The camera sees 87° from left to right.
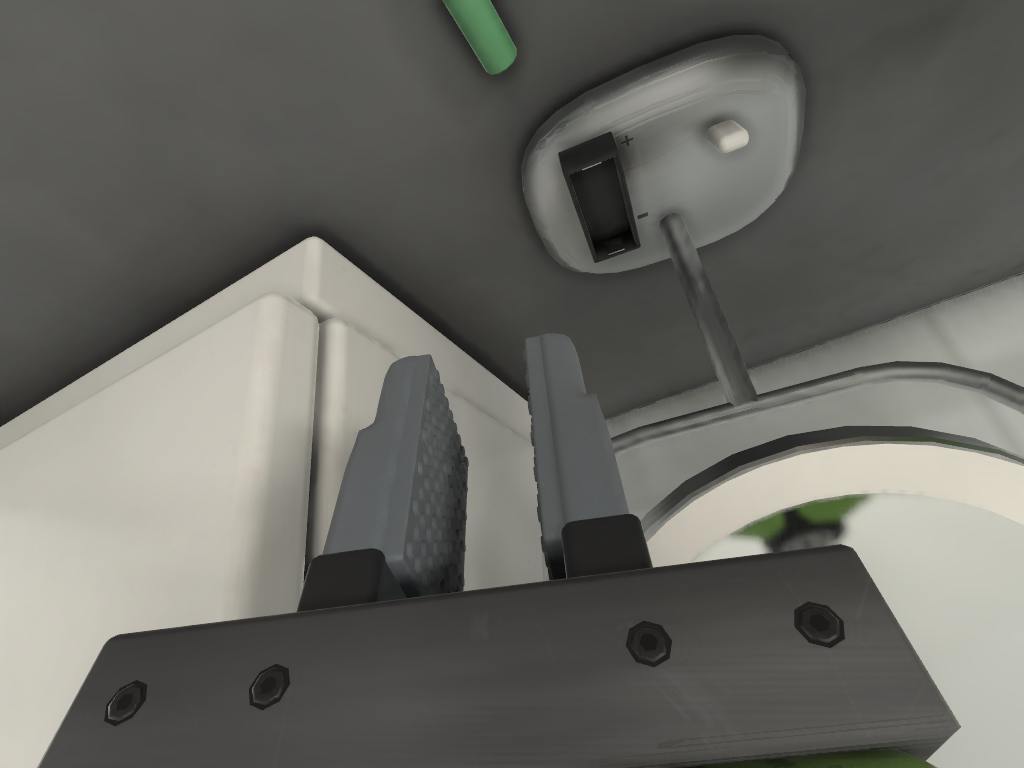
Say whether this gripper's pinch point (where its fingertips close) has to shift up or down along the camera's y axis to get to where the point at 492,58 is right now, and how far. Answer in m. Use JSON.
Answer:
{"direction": "up", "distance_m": 0.127}

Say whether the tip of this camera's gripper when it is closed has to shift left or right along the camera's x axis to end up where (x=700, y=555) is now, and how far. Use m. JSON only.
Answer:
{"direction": "right", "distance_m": 0.061}

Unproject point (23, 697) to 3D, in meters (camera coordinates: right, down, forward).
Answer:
(-0.170, 0.109, 0.187)

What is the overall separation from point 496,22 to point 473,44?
0.036ft

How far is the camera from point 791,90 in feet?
0.724

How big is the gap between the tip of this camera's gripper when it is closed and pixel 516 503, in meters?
0.216

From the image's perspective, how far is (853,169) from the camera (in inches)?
11.32

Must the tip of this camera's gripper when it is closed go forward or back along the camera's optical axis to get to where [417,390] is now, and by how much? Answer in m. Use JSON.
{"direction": "back", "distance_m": 0.021}

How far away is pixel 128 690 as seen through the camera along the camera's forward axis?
0.209 feet

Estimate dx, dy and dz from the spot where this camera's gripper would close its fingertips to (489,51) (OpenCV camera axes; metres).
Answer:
(-0.004, -0.128, 0.066)

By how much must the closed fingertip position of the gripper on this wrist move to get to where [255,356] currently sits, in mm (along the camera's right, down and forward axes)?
(-92, -16, 70)

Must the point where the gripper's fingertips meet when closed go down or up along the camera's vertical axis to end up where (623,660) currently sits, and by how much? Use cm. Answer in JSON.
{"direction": "down", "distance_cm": 2.4}

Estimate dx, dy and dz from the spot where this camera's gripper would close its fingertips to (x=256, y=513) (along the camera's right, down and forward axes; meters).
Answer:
(-0.078, 0.036, 0.041)

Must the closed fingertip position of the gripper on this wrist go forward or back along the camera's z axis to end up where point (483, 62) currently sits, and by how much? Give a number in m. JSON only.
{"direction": "forward", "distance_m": 0.072}

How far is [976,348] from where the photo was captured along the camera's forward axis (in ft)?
1.284

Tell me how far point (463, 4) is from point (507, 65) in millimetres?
26

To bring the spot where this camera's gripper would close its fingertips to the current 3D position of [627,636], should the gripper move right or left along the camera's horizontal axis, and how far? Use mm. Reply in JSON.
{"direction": "right", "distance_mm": 17}

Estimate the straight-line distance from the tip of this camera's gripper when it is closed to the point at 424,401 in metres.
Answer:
0.027

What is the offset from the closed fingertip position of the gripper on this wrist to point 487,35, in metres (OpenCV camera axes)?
(-0.004, -0.131, 0.062)

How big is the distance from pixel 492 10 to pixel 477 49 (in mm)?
13
